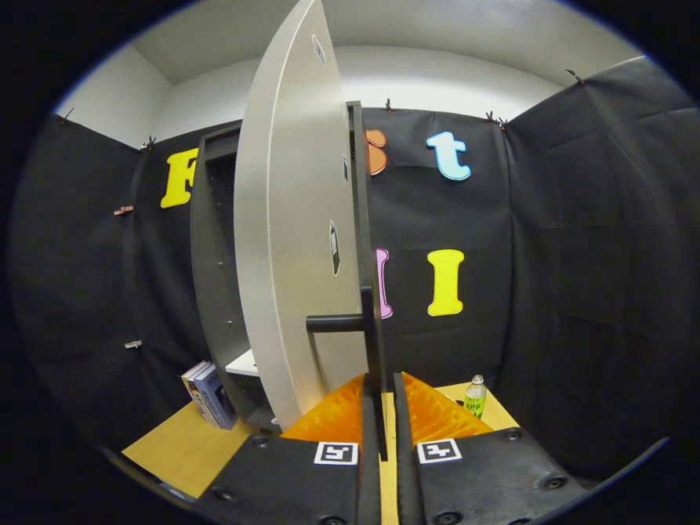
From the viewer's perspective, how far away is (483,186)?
3.068 feet

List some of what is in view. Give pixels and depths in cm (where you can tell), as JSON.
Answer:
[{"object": "shoe cabinet door", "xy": [295, 225]}, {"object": "wooden table", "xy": [176, 448]}, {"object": "dark shoe cabinet", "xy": [215, 272], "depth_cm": 52.1}, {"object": "small bottle", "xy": [475, 396], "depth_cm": 53.9}]

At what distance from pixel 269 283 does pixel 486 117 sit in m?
1.356

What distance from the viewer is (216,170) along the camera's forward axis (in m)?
0.512

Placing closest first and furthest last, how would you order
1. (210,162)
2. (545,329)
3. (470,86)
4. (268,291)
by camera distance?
(268,291)
(210,162)
(545,329)
(470,86)

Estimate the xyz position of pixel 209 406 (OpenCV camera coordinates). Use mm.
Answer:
(-427, 467, 550)

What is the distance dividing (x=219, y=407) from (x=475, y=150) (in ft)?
4.759

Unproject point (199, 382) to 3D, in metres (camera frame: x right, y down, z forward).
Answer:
(-0.422, 0.364, 0.536)

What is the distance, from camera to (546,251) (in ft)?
2.531

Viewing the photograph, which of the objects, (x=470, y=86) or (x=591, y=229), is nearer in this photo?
(x=591, y=229)

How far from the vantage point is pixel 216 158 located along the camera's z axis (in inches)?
18.45

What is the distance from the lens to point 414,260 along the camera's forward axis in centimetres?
96.5

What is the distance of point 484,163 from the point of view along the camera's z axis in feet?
3.046

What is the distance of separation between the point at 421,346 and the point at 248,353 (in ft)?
2.349

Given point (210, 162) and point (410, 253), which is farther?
point (410, 253)

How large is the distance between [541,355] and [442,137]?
3.738 ft

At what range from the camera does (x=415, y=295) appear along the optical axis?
97.7 centimetres

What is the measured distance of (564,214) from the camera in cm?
66.1
